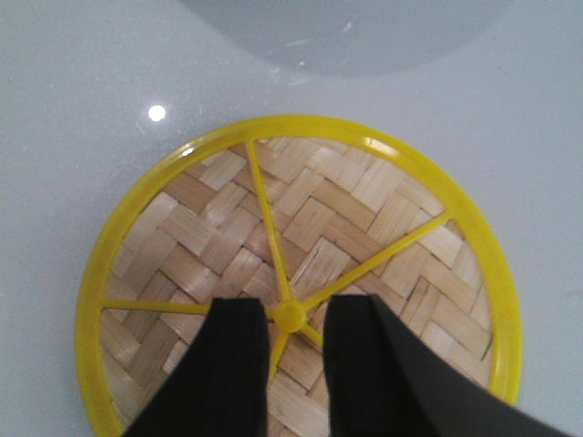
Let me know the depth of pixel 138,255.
I'd estimate 22.7 cm.
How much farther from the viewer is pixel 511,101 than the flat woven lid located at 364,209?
Pixel 511,101 is farther by 4.4 cm.
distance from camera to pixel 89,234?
That's 25.5 cm.
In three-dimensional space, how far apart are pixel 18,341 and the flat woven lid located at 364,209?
Just about 19.6 cm.
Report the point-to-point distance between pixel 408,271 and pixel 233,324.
They're about 13.5 cm apart.
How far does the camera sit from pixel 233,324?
Its depth is about 9.7 cm.
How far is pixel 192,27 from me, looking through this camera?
Roughly 28.7 cm.
